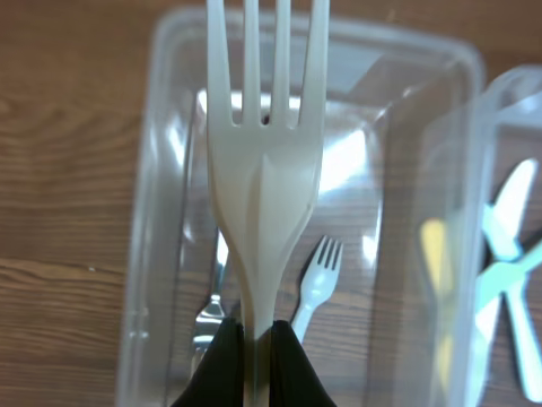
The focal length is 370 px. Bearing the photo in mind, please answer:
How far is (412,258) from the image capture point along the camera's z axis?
1.007 ft

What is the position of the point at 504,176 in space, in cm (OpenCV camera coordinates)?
(19.8, -2.3, 31.5)

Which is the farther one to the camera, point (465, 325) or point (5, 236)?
point (5, 236)

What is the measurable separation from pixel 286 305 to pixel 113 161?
0.589 feet

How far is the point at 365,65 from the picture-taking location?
235 millimetres

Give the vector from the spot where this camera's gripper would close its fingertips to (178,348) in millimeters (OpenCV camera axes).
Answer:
(-69, 81, 193)

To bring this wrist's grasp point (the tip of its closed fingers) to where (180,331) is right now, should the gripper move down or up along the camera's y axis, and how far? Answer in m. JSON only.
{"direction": "down", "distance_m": 0.068}

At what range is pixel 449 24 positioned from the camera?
0.315 meters

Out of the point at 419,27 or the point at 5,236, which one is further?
the point at 419,27

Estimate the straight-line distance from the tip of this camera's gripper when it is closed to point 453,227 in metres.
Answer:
0.169

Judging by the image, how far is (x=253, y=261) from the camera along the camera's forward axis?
0.091 metres

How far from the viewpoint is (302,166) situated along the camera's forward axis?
89mm

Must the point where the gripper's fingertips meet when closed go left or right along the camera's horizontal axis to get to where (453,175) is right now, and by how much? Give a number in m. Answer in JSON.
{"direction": "right", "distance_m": 0.114}

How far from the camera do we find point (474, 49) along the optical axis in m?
0.317

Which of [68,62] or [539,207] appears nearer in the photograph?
[68,62]

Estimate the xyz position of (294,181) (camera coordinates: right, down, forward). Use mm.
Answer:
(5, -5, 89)

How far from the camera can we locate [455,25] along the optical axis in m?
0.316

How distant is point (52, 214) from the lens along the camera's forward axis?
11.00 inches

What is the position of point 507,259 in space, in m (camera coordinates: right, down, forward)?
(0.190, 0.045, 0.299)

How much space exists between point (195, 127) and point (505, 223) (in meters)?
0.264

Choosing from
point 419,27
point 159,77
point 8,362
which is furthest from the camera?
point 419,27

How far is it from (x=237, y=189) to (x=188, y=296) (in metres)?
0.223

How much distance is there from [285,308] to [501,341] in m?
0.185

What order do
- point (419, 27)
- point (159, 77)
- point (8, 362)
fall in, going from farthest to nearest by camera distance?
1. point (419, 27)
2. point (8, 362)
3. point (159, 77)

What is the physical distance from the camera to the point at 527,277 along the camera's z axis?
12.48 inches

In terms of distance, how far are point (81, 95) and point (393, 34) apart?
23.1 cm

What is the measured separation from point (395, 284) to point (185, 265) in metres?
0.172
